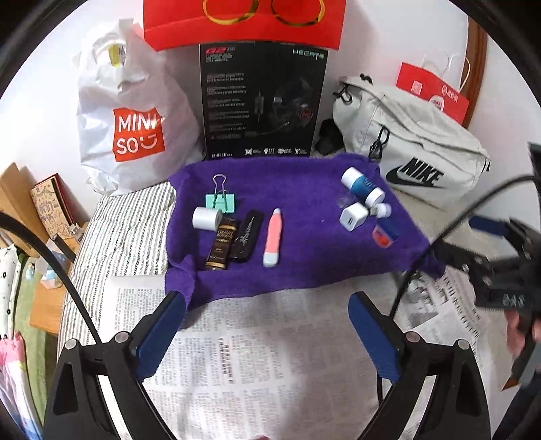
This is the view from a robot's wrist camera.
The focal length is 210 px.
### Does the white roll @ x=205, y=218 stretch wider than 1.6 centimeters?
yep

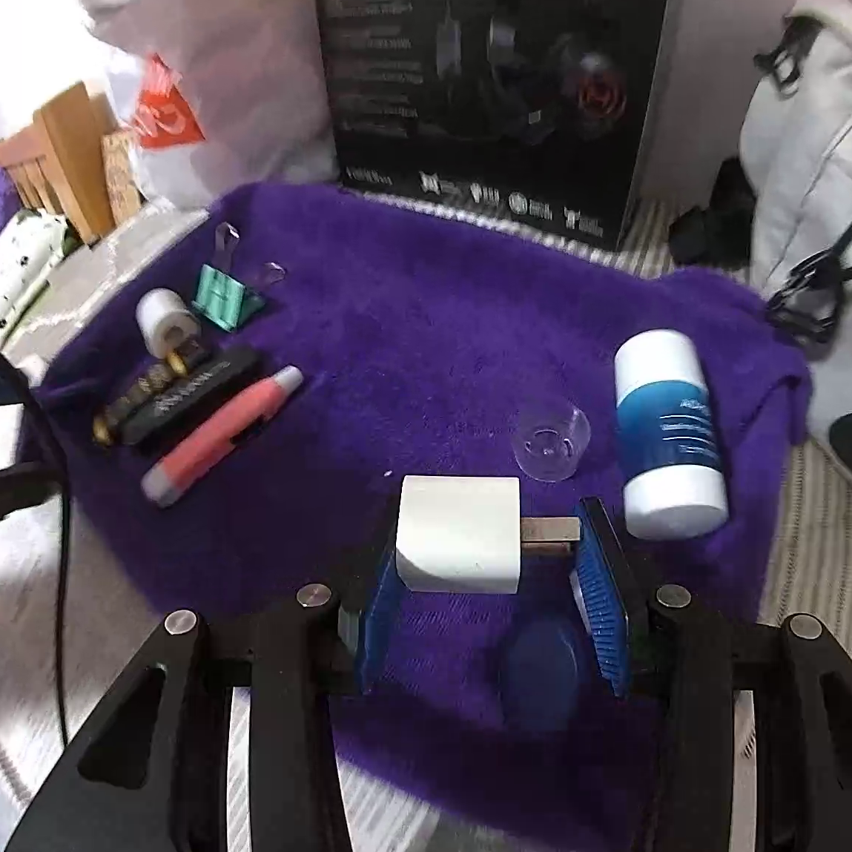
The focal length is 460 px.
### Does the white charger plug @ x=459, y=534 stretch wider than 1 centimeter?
yep

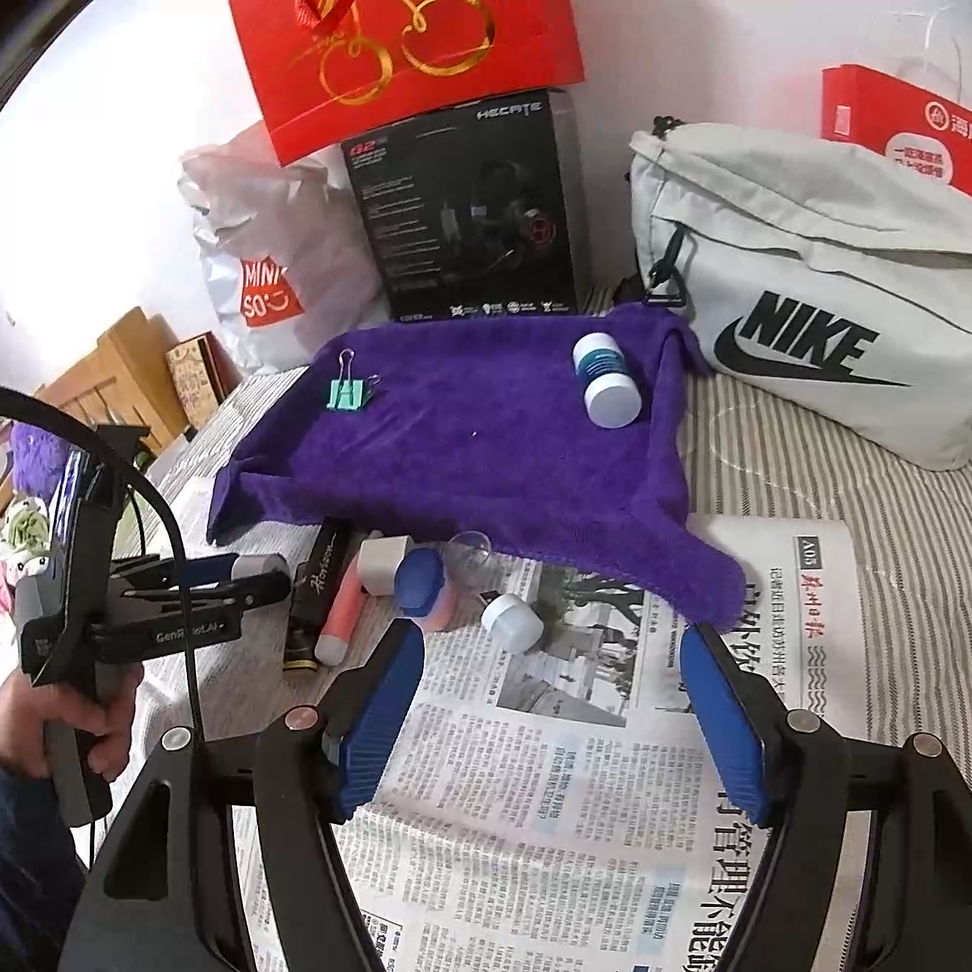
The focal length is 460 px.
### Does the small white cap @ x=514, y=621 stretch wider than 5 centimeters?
nope

